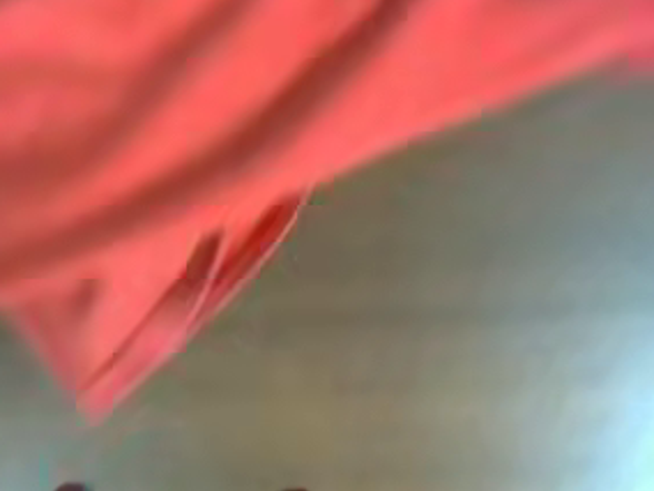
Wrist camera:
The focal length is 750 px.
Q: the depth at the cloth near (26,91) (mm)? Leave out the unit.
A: 278
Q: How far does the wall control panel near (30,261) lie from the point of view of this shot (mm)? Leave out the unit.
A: Wall control panel not visible.
